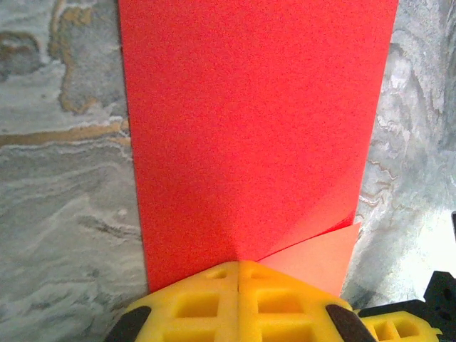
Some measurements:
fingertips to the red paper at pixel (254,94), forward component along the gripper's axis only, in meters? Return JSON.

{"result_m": 0.009}

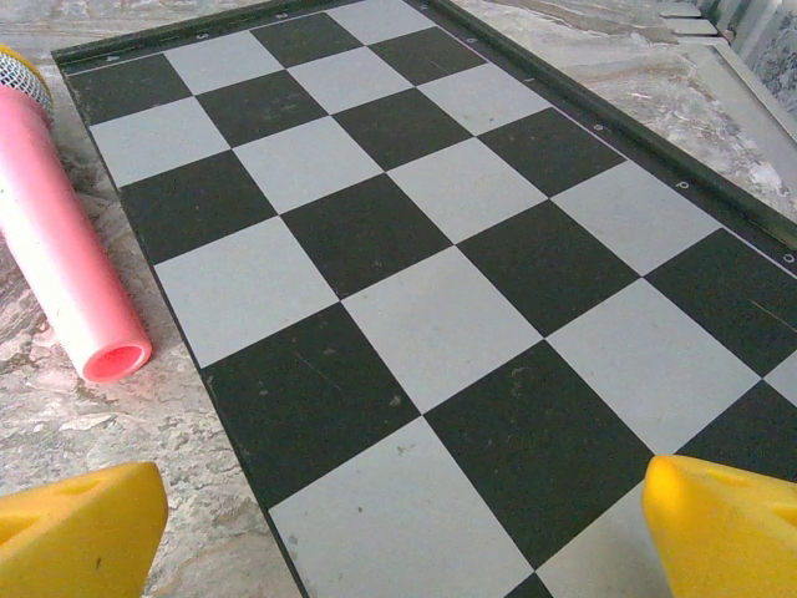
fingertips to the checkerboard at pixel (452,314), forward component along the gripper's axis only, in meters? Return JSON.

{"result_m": 0.049}

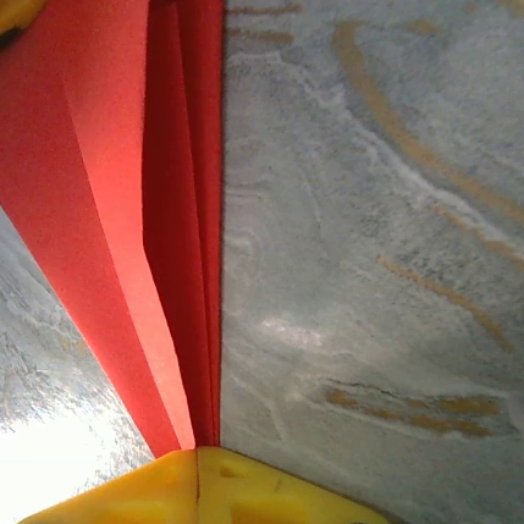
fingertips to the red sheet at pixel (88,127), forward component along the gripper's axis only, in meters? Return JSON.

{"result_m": 0.030}

